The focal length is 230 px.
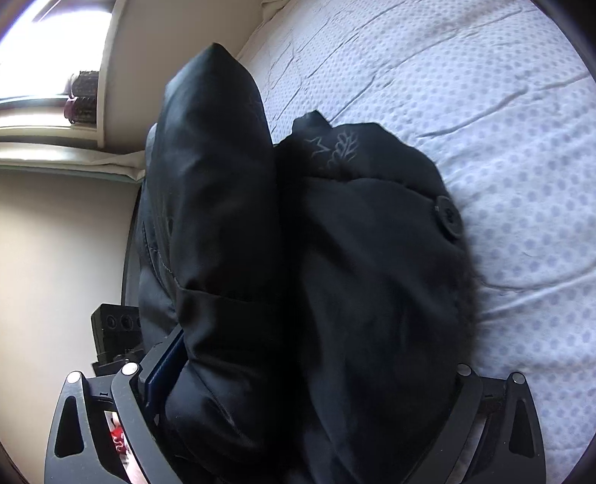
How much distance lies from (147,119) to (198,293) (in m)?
1.089

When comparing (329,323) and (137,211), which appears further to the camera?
(137,211)

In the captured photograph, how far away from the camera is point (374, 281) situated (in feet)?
0.198

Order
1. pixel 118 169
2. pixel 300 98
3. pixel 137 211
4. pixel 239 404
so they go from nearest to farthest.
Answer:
pixel 239 404, pixel 300 98, pixel 118 169, pixel 137 211

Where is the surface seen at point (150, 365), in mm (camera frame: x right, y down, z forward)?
(-55, 46, 65)

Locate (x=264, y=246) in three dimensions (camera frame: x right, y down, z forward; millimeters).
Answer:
(-10, 1, 70)

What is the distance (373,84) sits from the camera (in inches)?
4.81

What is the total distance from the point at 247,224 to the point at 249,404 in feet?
0.184

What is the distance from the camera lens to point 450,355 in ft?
0.174

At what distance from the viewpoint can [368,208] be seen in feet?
0.221

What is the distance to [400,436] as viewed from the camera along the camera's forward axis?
0.147 feet

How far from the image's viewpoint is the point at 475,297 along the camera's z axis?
0.063m

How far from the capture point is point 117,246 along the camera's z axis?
926 mm

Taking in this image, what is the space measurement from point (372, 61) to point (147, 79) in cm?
91.8

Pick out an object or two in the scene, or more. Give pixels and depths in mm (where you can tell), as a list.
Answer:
- coat [305, 284]: 69 mm
- black button [447, 216]: 65 mm
- bright window [44, 46]

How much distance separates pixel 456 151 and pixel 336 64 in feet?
0.472

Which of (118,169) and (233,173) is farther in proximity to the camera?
(118,169)

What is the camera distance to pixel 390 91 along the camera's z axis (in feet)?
0.361
